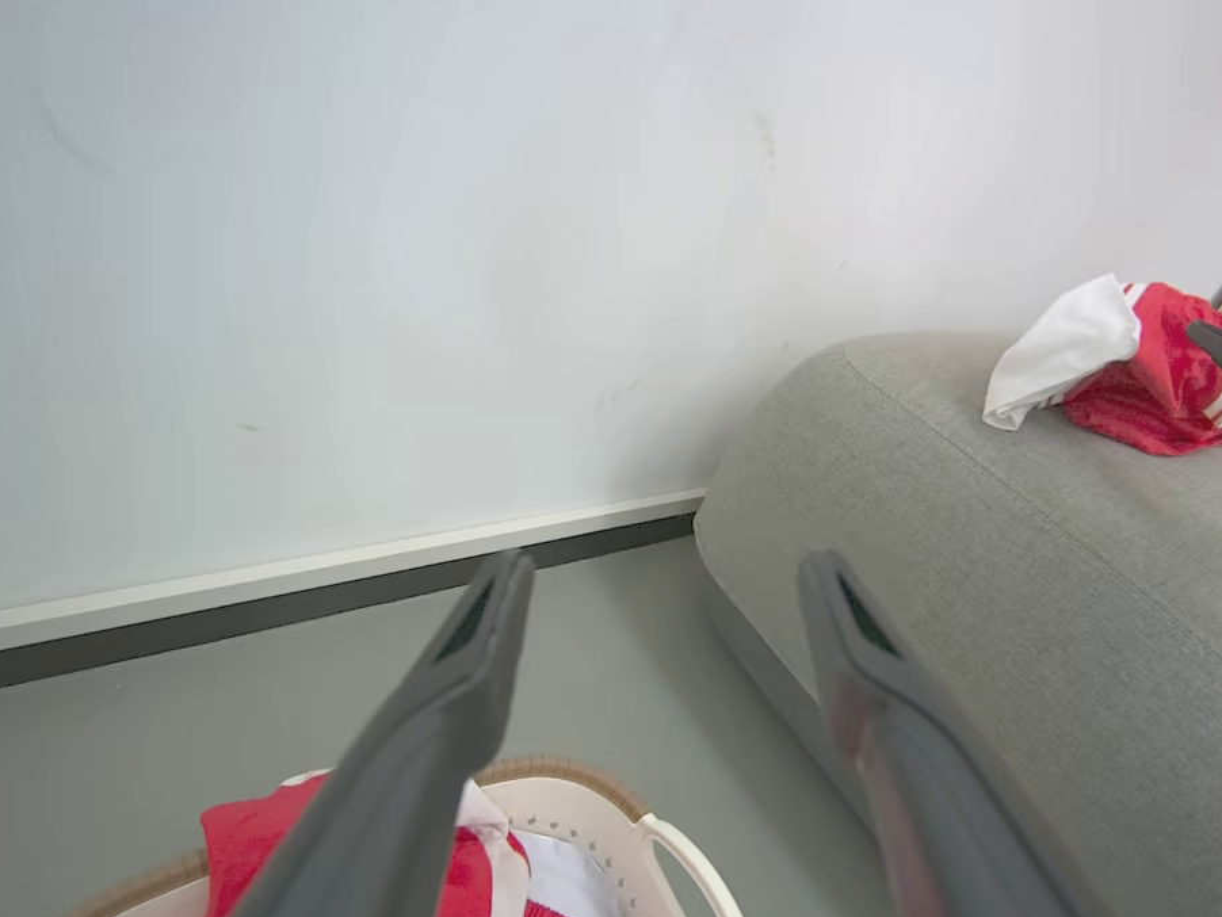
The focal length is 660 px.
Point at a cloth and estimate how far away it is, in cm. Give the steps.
Position in the image: (1108, 360)
Edge pixels: (1120, 440), (1146, 285)
Size in pixels = √((1146 − 1120)² + (440 − 285)²) = 157 px
True size ≈ 9.8 cm
Depth = focal length × true size / size in pixels = 660 × 9.8 / 157 = 41.2 cm
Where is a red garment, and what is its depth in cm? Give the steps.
Position in the image: (1156, 401)
Edge pixels: (1138, 449), (1198, 298)
Size in pixels = √((1198 − 1138)² + (449 − 298)²) = 162 px
True size ≈ 9.7 cm
Depth = focal length × true size / size in pixels = 660 × 9.7 / 162 = 39.5 cm
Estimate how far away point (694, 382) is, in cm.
64.5
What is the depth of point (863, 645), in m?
0.083
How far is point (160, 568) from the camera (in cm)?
46.2
